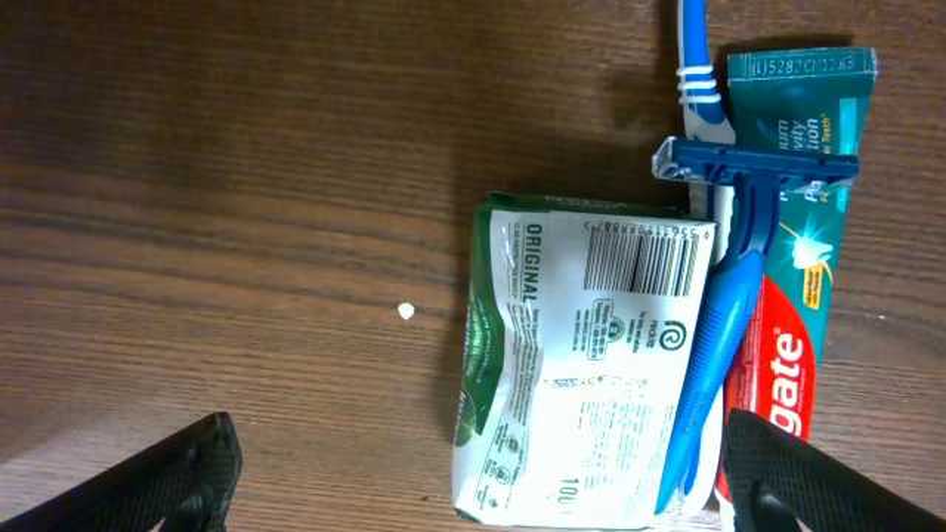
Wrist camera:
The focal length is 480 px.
**If a wipe transition reveals the image starting from the left edge, is the gripper revealed before or after the blue razor located at (763, 172)?**
before

**Scanning sideways across the image, starting from which edge, left or right, would the blue razor located at (763, 172) turn up later?**
left

